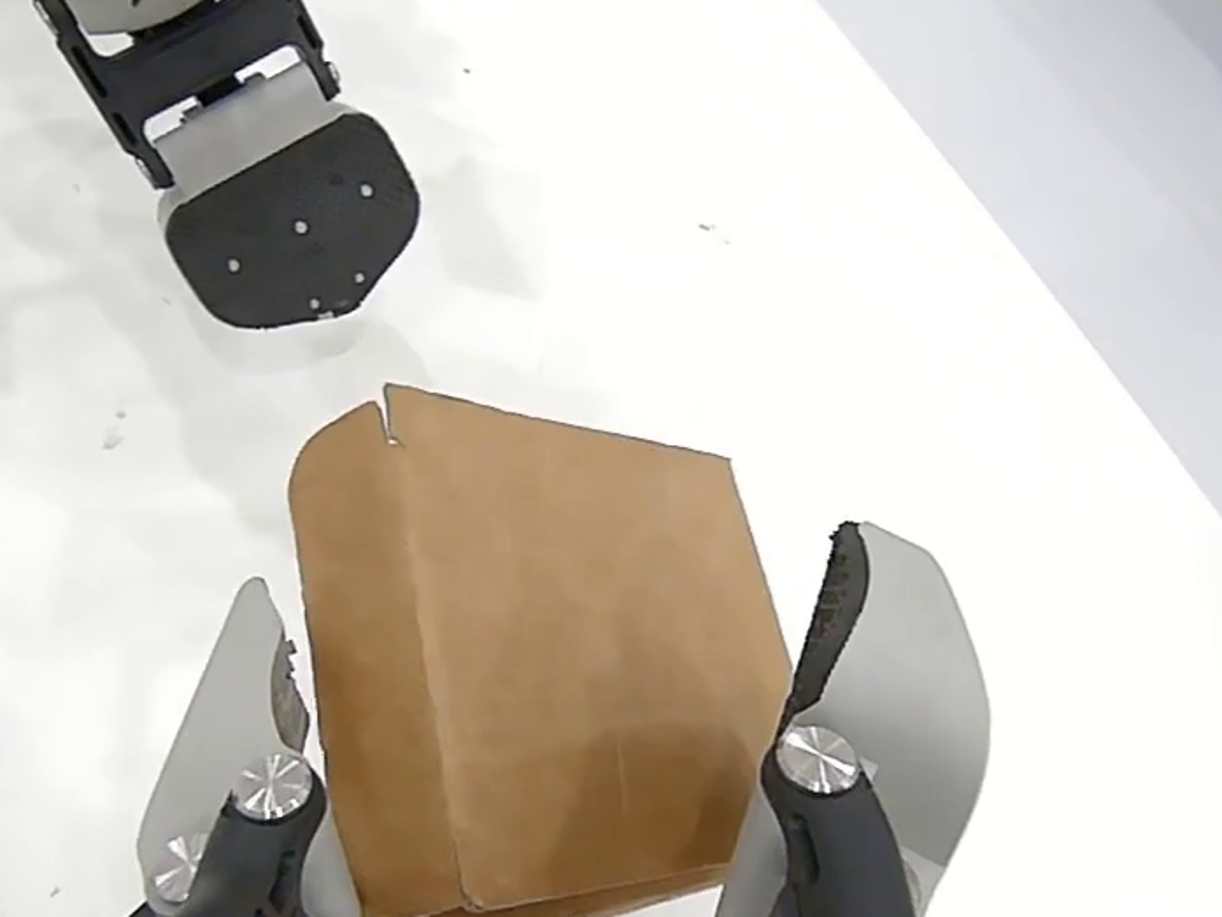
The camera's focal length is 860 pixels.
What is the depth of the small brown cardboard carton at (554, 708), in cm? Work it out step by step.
Physical size ≈ 8.0 cm
Edge pixels: (489, 409), (600, 916)
Size in pixels = √((600 − 489)² + (916 − 409)²) = 519 px
Depth = focal length × physical size ÷ size in pixels = 860 × 8.0 ÷ 519 = 13.3 cm
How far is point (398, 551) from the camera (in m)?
0.120
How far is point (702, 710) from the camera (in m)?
0.138
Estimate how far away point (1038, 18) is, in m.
1.632
